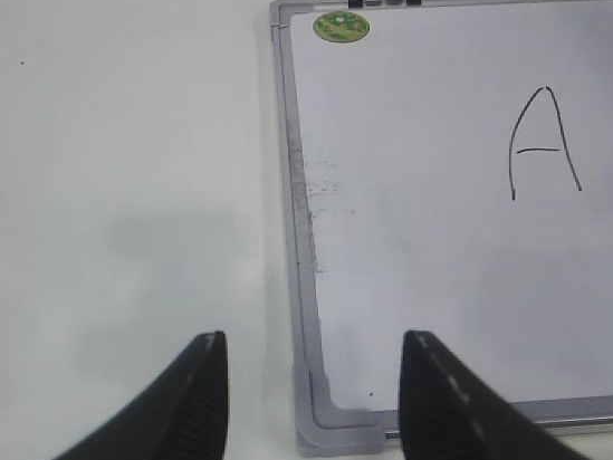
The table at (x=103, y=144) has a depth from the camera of 44.5 cm.
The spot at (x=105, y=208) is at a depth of 40.4 cm.
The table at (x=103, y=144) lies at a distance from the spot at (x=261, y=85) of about 14.6 cm.
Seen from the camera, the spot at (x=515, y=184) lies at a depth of 40.8 cm.
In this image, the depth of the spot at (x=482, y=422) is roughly 8.1 cm.
